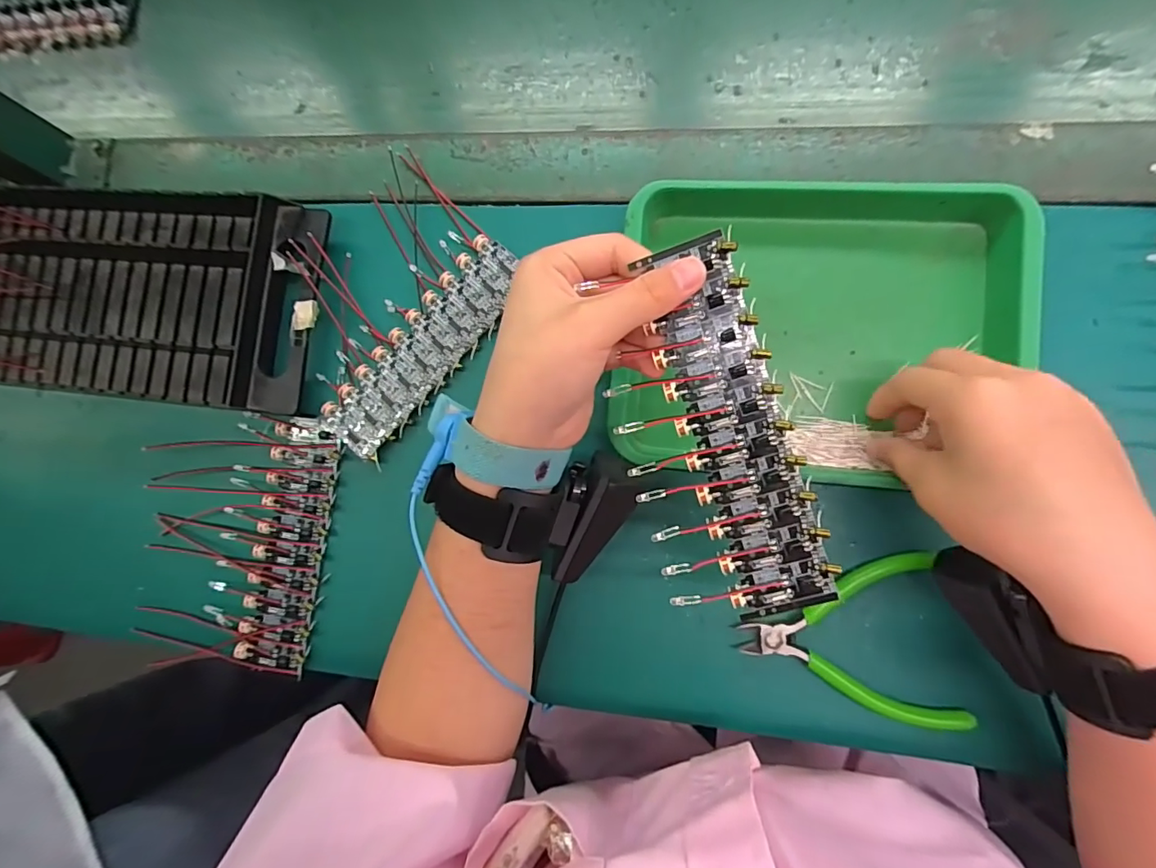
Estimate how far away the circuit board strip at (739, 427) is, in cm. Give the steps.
Edges: (648, 255), (764, 616)
Physical span: about 16.3 cm
Span in the image = sqrt((764 - 648)^2 + (616 - 255)^2) = 379 px
Focal length: about 510 px
Depth = focal length * physical span / span in the image = 510 * 16.3 / 379 = 21.9 cm
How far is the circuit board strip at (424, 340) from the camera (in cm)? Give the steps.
Edges: (516, 258), (344, 444)
Physical span: about 15.8 cm
Span in the image = sqrt((516 - 344)^2 + (444 - 258)^2) = 253 px
Depth = focal length * physical span / span in the image = 510 * 15.8 / 253 = 31.8 cm
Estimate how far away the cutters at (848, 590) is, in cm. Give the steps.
Edges: (742, 626), (977, 725)
Physical span: about 13.9 cm
Span in the image = sqrt((977 - 742)^2 + (725 - 626)^2) = 255 px
Depth = focal length * physical span / span in the image = 510 * 13.9 / 255 = 27.8 cm
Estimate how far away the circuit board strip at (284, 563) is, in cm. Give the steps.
Edges: (291, 424), (255, 666)
Physical span: about 15.6 cm
Span in the image = sqrt((291 - 255)^2 + (666 - 424)^2) = 245 px
Depth = focal length * physical span / span in the image = 510 * 15.6 / 245 = 32.5 cm
